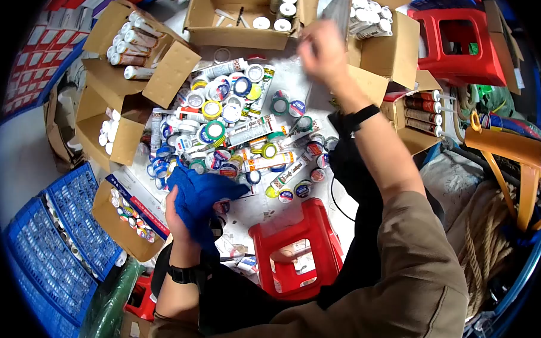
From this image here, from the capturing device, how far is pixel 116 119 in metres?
0.46

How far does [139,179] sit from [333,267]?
0.99m

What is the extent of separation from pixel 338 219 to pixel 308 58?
893mm

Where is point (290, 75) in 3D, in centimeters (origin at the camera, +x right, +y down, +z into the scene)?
(7.6, -36.2, 64.5)

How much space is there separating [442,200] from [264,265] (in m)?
0.80

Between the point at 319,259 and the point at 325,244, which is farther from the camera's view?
the point at 325,244

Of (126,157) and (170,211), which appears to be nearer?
(170,211)

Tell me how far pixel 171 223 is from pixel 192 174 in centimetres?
10.1

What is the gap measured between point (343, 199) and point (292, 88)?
23.99 inches

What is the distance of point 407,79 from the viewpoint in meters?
0.42

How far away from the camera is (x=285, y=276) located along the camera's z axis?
952 millimetres

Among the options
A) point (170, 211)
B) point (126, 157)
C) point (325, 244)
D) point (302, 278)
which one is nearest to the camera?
point (170, 211)

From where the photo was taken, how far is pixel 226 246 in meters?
0.97

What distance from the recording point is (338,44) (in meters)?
0.24

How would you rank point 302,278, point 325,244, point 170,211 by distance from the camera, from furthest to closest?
point 302,278
point 325,244
point 170,211

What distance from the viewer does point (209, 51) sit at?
1.868ft

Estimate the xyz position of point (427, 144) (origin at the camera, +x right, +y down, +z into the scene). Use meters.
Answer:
(0.656, -0.100, 0.556)

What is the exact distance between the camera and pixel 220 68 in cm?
54.5

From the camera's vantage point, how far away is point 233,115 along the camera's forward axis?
61.6cm

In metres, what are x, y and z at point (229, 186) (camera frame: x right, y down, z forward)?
(-0.080, 0.034, 0.354)

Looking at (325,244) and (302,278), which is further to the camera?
(302,278)

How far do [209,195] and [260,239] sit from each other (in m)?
0.56

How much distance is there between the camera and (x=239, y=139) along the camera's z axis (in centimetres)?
64.8
